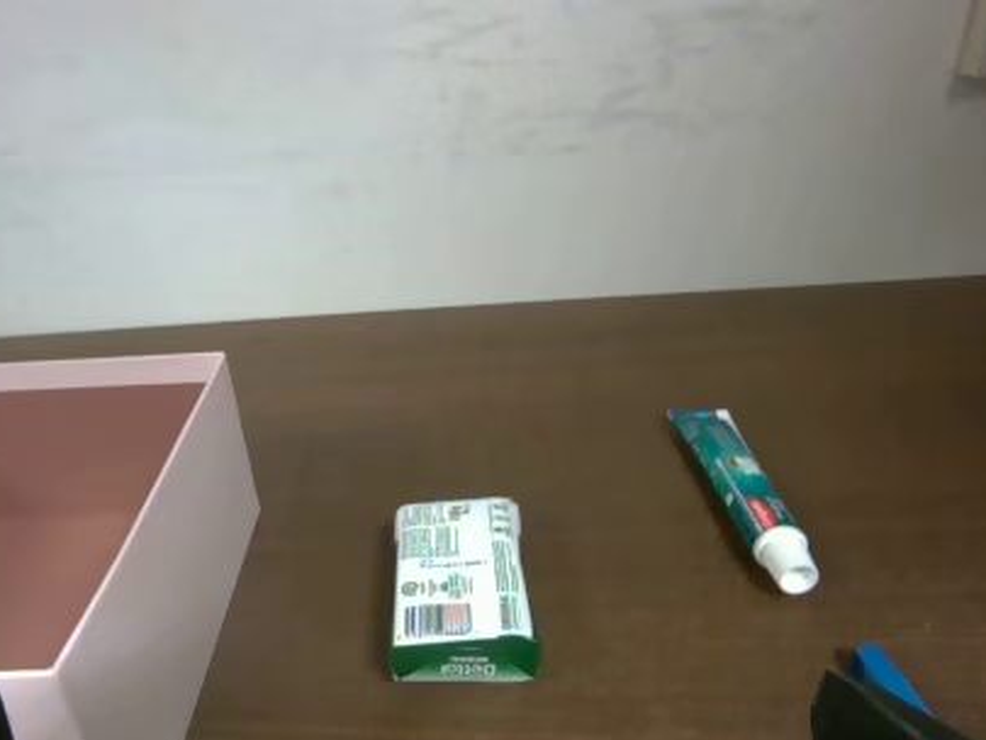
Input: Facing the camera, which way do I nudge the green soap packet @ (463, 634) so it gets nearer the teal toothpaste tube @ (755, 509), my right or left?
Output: left
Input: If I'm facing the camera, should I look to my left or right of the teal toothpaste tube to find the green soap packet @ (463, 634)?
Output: right
